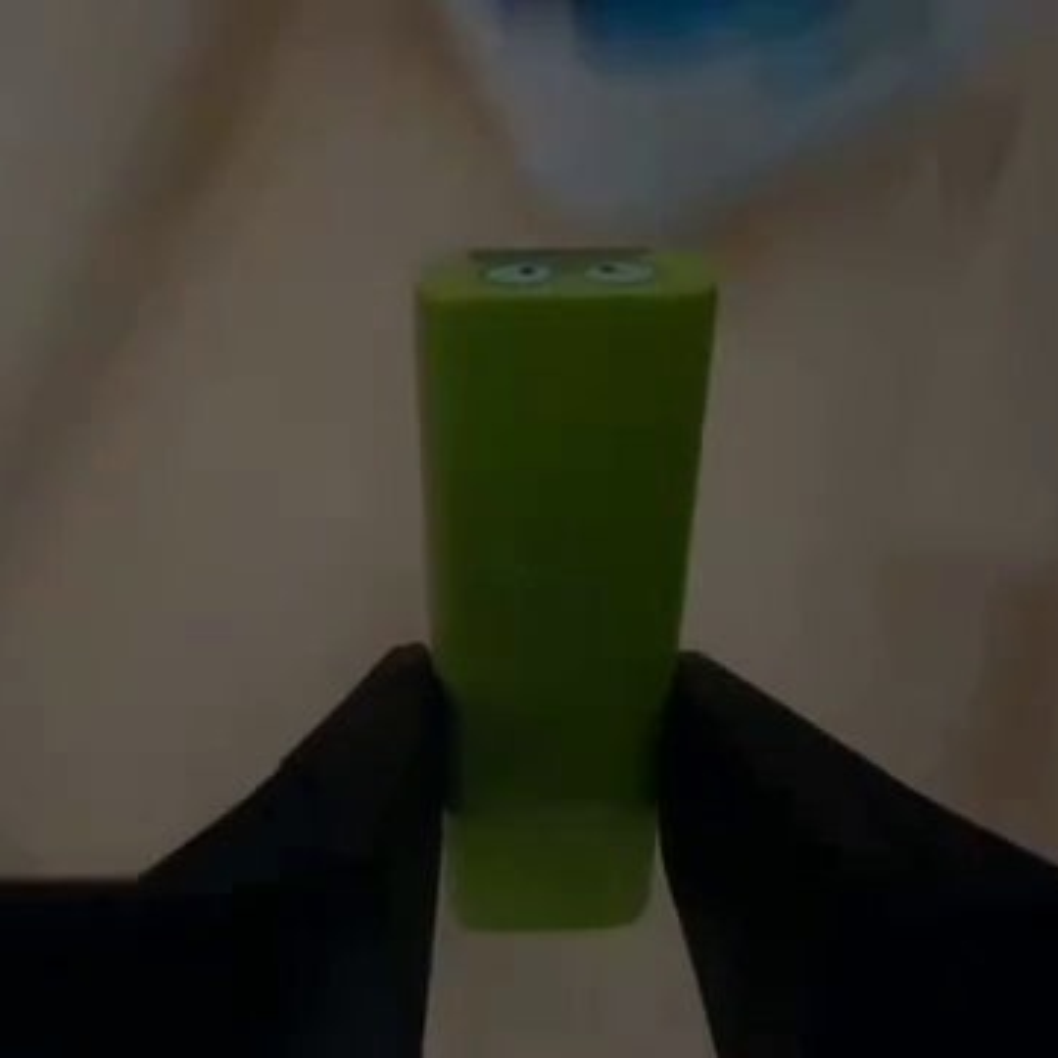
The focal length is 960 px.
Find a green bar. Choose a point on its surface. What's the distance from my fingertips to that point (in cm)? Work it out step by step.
Where the fingertips would meet: pixel (561, 704), depth ~ 11.0 cm
Green bar: pixel (553, 574), depth ~ 8.7 cm
Ahead = object depth - fingertip depth = 8.7 - 11.0 = -2.3 cm
Right of the fingertips ~ -0.3 cm
Down from the fingertips ~ -1.6 cm
Straight-line distance = sqrt(ahead**2 + right**2 + down**2) = sqrt((-2.3)**2 + (-0.3)**2 + (-1.6)**2) = 2.8 cm
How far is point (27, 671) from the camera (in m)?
0.239
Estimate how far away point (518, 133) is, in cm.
26.8
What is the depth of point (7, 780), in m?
0.233
